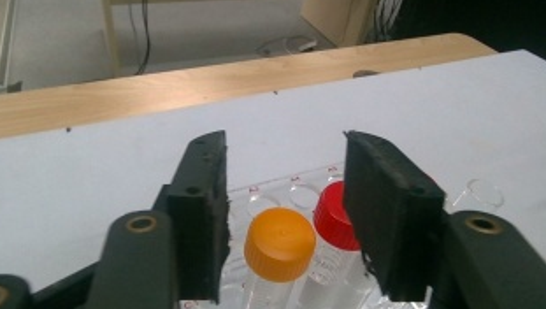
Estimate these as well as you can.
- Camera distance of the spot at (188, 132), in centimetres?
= 33.1
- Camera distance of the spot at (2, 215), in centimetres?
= 24.2
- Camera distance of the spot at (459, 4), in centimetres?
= 124.6
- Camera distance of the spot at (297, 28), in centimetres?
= 219.4
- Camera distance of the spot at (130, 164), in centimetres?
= 29.3
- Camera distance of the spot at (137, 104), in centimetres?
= 38.4
